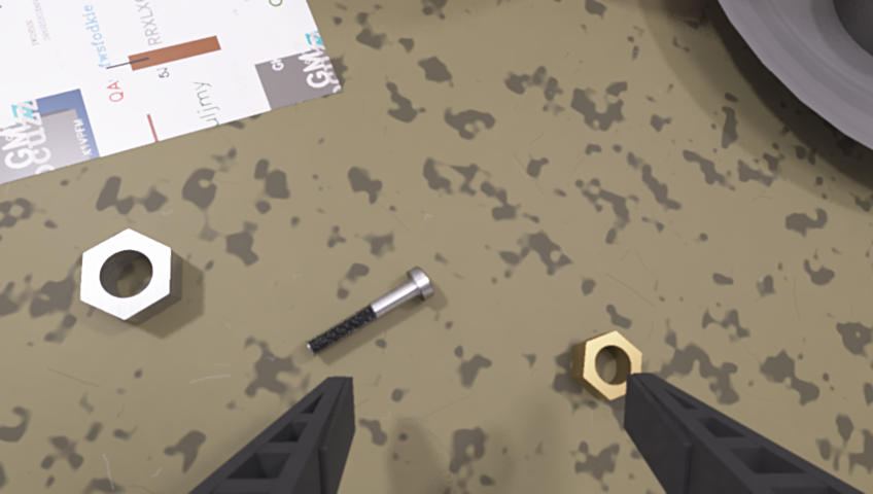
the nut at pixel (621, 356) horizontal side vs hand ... Right
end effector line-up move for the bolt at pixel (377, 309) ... Left: 1.1 in and up: 0.5 in
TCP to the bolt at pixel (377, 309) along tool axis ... 1.0 in
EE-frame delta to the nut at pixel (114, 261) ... Left: 3.6 in, up: 1.0 in and forward: 0.9 in
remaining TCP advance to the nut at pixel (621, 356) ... 1.3 in
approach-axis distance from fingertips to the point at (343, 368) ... 1.0 in
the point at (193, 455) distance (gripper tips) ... 2.9 in
